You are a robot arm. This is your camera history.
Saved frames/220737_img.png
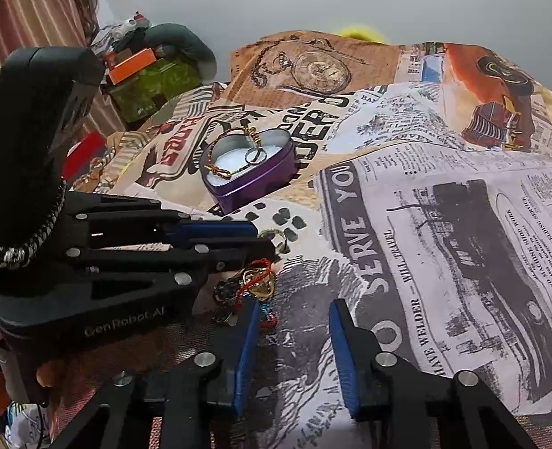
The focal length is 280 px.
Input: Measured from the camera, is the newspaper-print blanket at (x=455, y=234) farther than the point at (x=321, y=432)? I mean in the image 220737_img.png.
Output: yes
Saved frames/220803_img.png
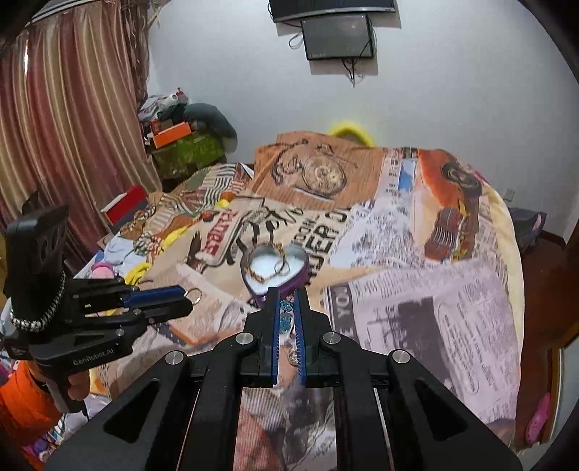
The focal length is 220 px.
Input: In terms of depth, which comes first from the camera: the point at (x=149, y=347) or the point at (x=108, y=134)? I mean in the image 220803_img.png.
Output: point at (x=149, y=347)
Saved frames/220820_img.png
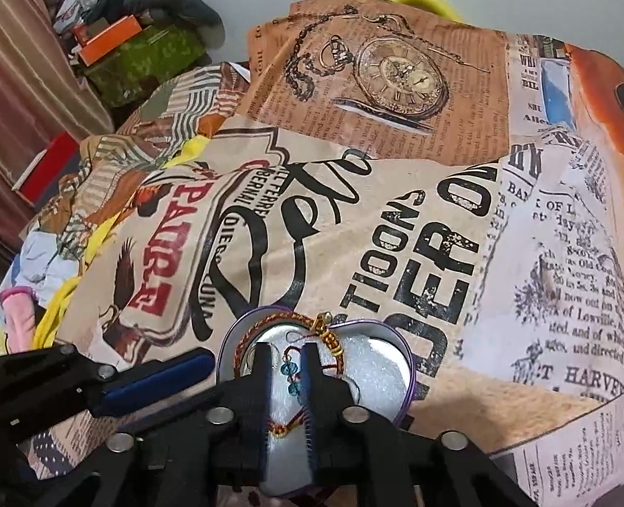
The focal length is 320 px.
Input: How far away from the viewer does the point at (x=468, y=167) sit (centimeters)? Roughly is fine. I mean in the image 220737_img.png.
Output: 19
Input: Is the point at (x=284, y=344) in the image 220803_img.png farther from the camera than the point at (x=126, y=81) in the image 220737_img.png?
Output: no
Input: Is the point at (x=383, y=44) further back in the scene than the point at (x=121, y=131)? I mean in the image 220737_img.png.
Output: no
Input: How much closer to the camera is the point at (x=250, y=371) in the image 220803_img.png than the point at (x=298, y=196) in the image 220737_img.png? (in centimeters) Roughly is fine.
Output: 13
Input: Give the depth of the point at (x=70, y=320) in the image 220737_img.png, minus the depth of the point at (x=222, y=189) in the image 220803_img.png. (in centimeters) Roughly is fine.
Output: -98
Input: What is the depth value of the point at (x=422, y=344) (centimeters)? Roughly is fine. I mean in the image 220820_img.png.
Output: 17
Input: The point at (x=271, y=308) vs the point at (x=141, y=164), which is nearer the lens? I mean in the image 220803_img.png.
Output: point at (x=271, y=308)
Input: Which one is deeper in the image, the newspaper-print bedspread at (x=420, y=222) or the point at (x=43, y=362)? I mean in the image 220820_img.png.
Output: newspaper-print bedspread at (x=420, y=222)
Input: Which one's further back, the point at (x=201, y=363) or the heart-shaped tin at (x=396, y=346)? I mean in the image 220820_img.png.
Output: heart-shaped tin at (x=396, y=346)
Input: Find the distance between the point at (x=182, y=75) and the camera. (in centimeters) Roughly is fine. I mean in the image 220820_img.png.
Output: 84
